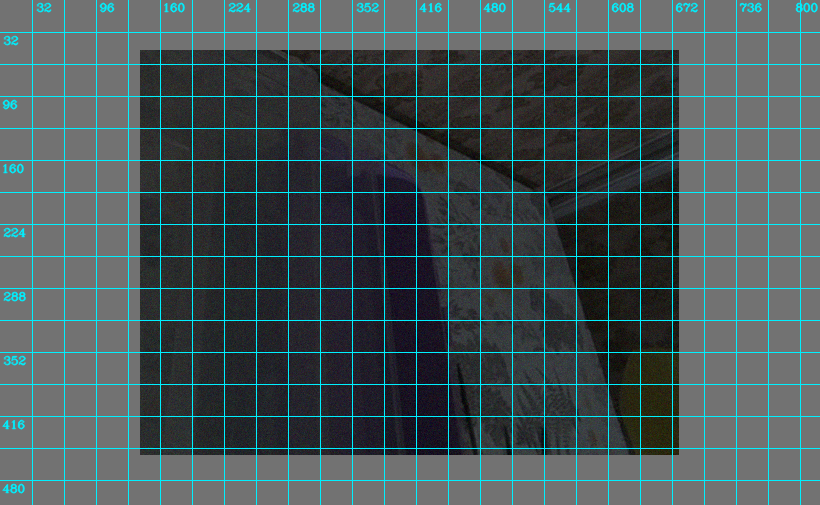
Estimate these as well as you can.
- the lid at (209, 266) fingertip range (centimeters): 15.7
